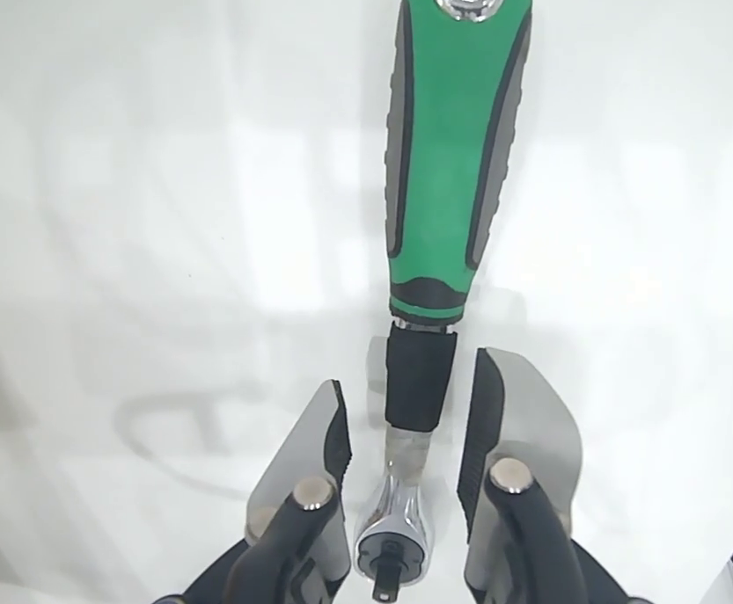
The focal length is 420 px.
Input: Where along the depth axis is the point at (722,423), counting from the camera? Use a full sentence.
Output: As far as I can tell, the point at (722,423) is 4.9 in from the camera.
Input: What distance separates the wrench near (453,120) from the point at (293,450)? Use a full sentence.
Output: Measured point to point, the wrench near (453,120) and the point at (293,450) are 3.2 in apart.
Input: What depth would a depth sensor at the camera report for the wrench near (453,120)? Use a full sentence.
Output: The wrench near (453,120) sits 3.6 in from the camera.
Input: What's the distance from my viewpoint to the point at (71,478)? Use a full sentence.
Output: From the lens, the point at (71,478) is about 7.9 in away.
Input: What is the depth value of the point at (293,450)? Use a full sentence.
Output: The image puts the point at (293,450) at a depth of 3.9 in.
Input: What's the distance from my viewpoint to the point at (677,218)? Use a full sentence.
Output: The estimated depth of the point at (677,218) from the camera is 4.3 in.
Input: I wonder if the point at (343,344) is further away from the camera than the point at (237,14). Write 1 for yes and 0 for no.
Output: 1
